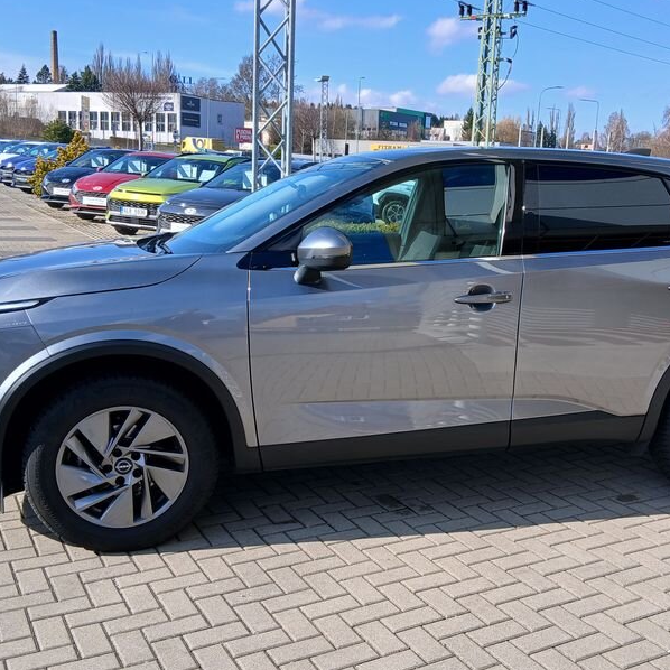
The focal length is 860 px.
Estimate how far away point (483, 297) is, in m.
3.413
